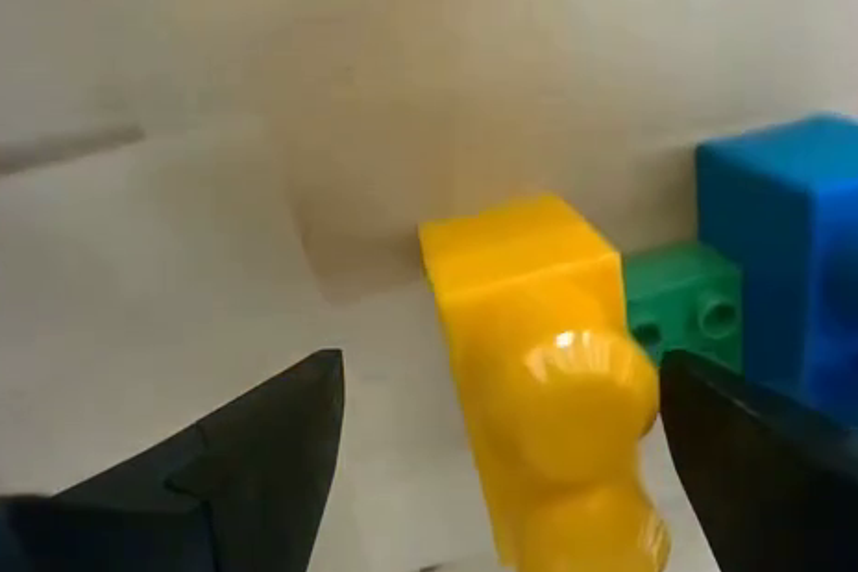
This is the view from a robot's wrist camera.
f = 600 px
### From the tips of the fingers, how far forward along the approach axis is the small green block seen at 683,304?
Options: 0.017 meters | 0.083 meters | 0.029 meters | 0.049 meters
0.017 meters

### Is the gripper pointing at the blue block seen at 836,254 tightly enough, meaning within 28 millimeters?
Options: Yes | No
No

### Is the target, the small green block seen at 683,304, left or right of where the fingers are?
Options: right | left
right

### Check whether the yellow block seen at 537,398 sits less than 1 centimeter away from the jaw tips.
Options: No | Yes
No

